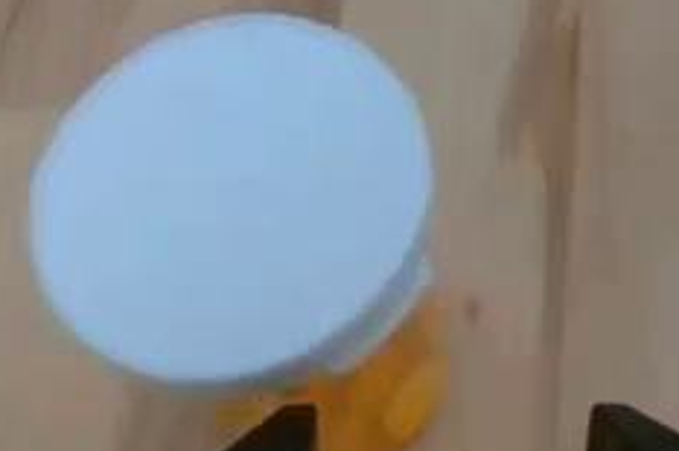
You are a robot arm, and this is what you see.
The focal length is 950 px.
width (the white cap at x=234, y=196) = 4.4 cm
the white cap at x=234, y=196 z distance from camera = 10.1 cm
